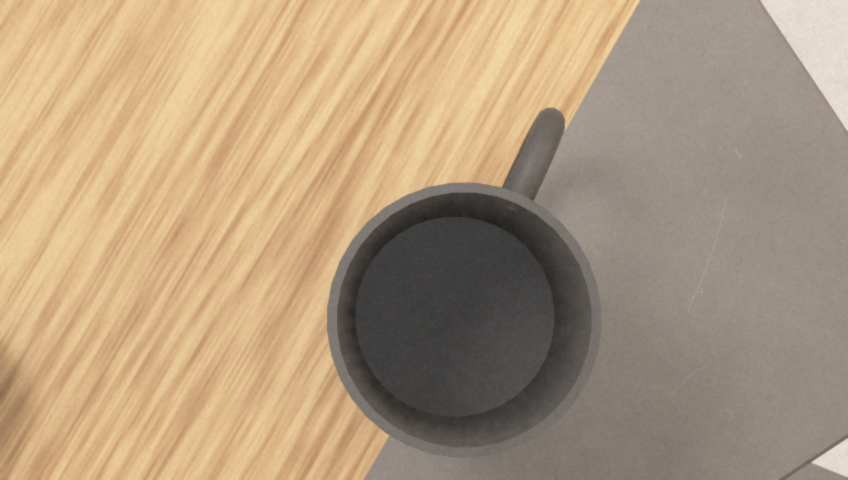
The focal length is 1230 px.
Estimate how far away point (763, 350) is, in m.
0.475
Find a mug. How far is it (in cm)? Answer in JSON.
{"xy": [467, 311], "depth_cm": 47.1}
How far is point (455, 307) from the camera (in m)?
0.471
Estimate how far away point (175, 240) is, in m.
0.476
